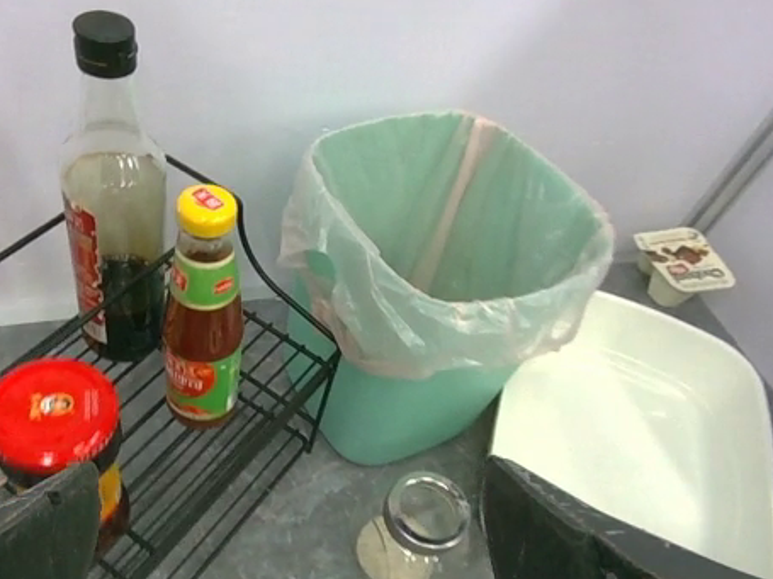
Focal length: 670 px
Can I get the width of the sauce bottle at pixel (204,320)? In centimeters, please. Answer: Looks like 4.4 centimeters.
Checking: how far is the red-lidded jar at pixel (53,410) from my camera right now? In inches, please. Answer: 13.1 inches, roughly.
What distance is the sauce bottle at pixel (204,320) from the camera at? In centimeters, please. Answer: Depth: 40.6 centimeters.
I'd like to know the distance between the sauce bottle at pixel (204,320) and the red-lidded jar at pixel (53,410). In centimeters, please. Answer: About 11.1 centimeters, straight-line.
